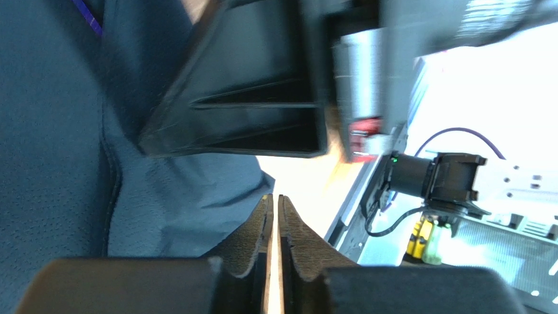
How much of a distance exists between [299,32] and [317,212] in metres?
0.253

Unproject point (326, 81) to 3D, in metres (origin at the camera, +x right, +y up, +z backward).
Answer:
(0.015, 0.024, -0.098)

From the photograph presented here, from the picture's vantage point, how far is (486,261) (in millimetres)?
3963

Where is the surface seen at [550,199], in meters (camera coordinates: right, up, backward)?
(0.289, -0.046, -0.327)

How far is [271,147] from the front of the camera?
127 mm

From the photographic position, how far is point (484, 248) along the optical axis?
4.082m

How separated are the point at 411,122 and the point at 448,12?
586 millimetres

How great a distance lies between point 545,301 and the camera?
3430 mm

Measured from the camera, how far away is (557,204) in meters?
0.323

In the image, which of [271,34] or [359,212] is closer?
[271,34]

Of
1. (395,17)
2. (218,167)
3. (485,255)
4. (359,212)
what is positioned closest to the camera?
(395,17)

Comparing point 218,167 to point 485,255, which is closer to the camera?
point 218,167

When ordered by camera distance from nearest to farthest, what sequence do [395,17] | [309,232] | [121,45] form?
1. [395,17]
2. [309,232]
3. [121,45]

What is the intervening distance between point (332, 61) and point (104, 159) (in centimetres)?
10.1

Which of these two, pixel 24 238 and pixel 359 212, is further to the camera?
pixel 359 212

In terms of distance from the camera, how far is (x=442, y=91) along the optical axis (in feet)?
2.311

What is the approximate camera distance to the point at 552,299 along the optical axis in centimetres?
342.3

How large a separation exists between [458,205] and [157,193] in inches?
16.02

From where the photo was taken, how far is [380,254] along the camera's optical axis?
63.0 centimetres

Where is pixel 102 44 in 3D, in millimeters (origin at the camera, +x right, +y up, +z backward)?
(-68, 44, -119)

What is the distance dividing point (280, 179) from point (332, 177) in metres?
0.107

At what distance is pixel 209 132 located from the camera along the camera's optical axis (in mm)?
128

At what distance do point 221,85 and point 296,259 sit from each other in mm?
68
